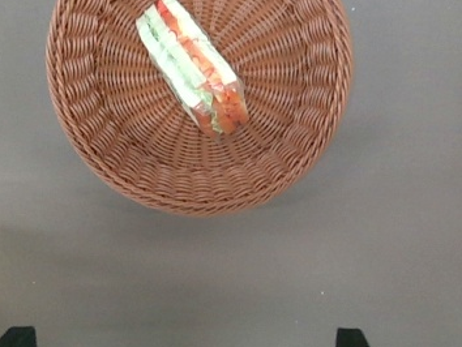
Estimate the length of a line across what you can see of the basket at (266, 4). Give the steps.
True size ≈ 29.1 cm
Opposite edges: (47, 60), (351, 60)
Size in the image = 351 - 47 = 304 px
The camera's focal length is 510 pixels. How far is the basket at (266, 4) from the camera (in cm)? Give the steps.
Depth = focal length · true size / size in the image = 510 · 29.1 / 304 = 48.8 cm
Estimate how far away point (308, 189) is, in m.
0.579
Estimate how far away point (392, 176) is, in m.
0.573
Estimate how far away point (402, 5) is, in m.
0.522
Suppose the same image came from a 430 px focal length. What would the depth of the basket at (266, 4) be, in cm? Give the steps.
Depth = focal length · true size / size in the image = 430 · 29.1 / 304 = 41.2 cm
